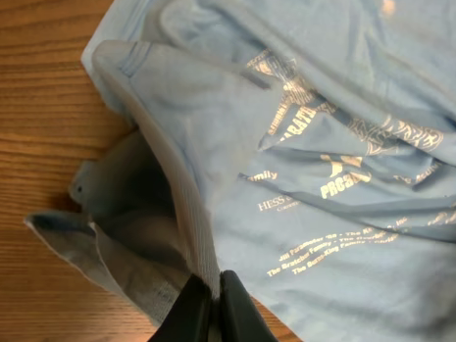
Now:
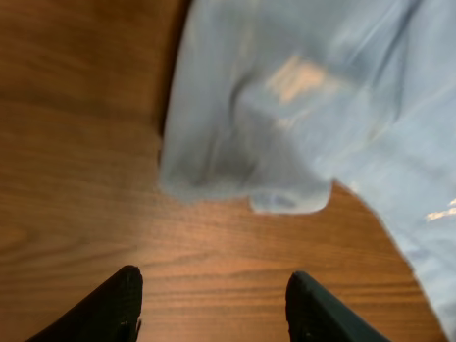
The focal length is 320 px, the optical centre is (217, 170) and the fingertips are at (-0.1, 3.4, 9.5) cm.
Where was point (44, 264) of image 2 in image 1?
out of view
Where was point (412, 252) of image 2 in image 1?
[273, 306]
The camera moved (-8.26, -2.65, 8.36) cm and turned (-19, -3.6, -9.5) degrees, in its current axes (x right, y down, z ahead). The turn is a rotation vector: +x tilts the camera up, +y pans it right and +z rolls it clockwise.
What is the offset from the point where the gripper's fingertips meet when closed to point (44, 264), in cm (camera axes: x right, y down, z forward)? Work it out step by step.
Match in image 1: out of view, so can't triangulate
Estimated depth ~ 20.9 cm
Right of the camera = (x - centre x) * depth / focal length = (44 - 217) * 20.9 / 320 = -11.3 cm
Down from the camera = (y - centre y) * depth / focal length = (264 - 170) * 20.9 / 320 = 6.1 cm
Offset = (right, down, depth) - fingertips = (-11.3, 6.1, 20.9) - (-0.1, 3.4, 9.5) = (-11.2, 2.7, 11.4) cm
Would closing now pinch that exact spot? no
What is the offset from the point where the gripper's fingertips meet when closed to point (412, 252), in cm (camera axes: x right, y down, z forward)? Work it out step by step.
Match in image 1: (273, 306)
Lens distortion: small
Corrected for the turn = (273, 306) rotated by (19, 3.6, 9.5) degrees = (275, 202)
Disparity in x = 275 - 412 = -137 px
Pixels from centre = 275 - 217 = 58 px
Depth = (focal length * move right - pixels from centre * move ahead) / disparity = (320 * (-8.26) - 58 * 8.36) / (-137) = (-2643.2 - 484.88) / (-137) = -3128.08 / (-137) = 22.8 cm
Right of the camera ~ 14.1 cm
Down from the camera ~ 5.9 cm
Offset = (right, down, depth) - fingertips = (14.1, 5.9, 22.8) - (-0.1, 3.4, 9.5) = (14.2, 2.5, 13.3) cm
Would closing now pinch that exact spot? no
